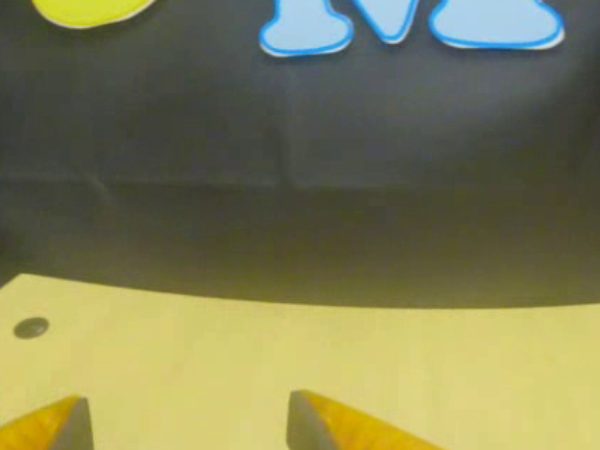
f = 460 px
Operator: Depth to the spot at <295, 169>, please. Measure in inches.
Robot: 22.1
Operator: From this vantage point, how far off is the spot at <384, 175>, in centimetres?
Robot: 53.6
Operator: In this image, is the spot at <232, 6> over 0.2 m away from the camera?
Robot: yes
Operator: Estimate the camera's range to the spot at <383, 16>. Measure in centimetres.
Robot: 46.4
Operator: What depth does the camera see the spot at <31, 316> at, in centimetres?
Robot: 55.0
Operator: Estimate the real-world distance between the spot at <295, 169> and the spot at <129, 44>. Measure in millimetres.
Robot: 302
